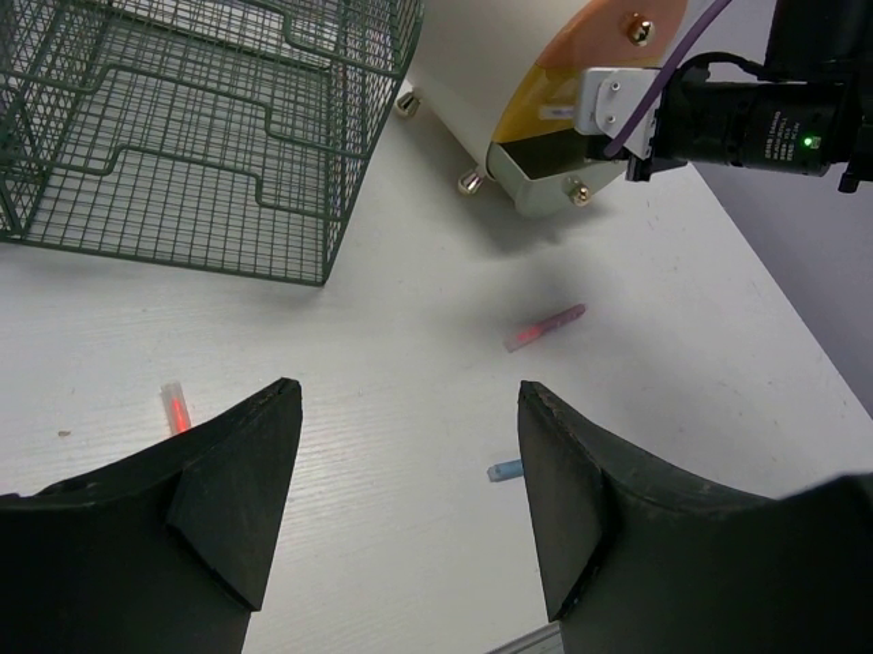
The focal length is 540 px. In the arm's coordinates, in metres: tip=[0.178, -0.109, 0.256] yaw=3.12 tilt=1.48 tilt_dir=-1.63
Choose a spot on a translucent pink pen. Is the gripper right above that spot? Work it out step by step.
Translucent pink pen: pixel (553, 323)
Where the gripper would land: (267, 558)
Error right in the picture ≈ 0.242 m
Error up in the picture ≈ 0.240 m
Picture right, in the arm's axes = (cos(yaw), sin(yaw)) = (cos(3.12), sin(3.12)) = (-1.000, 0.022)
Picture up, in the arm's axes = (-sin(yaw), cos(yaw)) = (-0.022, -1.000)
Move = error right × picture right + error up × picture up = 0.242 × (-1.000, 0.022) + 0.240 × (-0.022, -1.000) = (-0.247, -0.235) m
Target = tip + move = (0.178, -0.109) + (-0.247, -0.235) = (-0.069, -0.344) m
Length of the move = √((-0.247)² + (-0.235)²) = 0.341 m
Lined up (within 0.02 m)? 0.341 ≥ 0.02, so no
